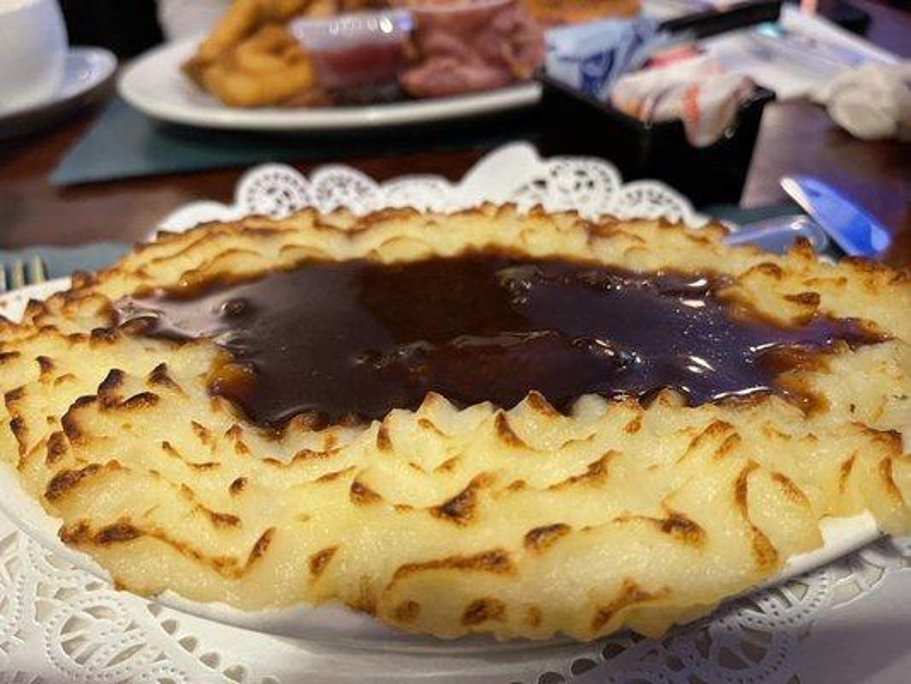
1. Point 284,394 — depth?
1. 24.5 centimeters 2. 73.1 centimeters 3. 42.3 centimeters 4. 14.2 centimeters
3.
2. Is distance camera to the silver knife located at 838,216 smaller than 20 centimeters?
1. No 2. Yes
1.
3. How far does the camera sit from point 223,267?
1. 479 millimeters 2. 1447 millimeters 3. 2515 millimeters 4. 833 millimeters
1.
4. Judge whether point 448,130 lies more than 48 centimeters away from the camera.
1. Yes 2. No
1.
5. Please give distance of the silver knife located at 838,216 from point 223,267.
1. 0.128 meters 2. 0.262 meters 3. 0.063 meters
2.
